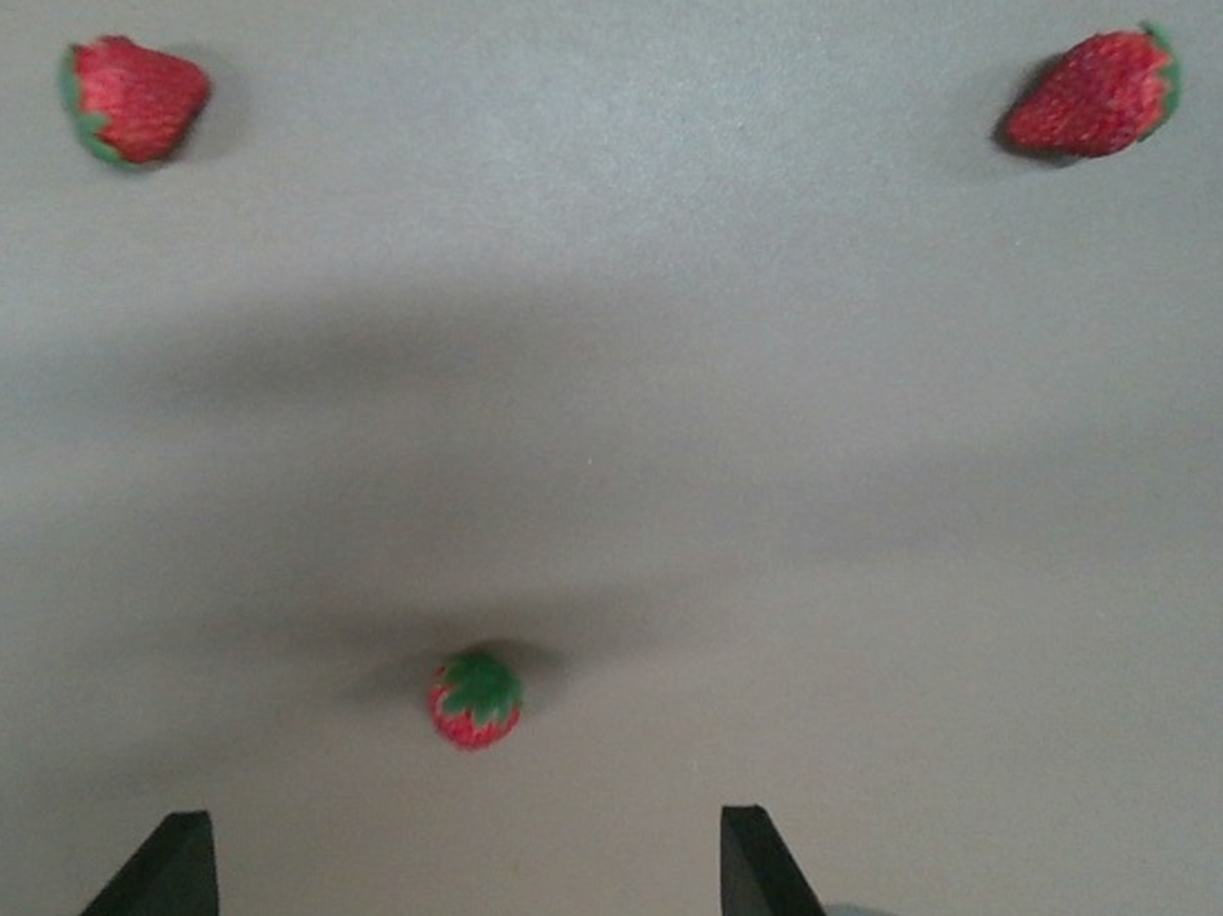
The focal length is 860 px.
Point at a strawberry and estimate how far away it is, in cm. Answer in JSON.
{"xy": [132, 96], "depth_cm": 21.9}
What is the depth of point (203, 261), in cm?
25.4
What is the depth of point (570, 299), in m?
0.26
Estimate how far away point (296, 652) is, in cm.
29.3
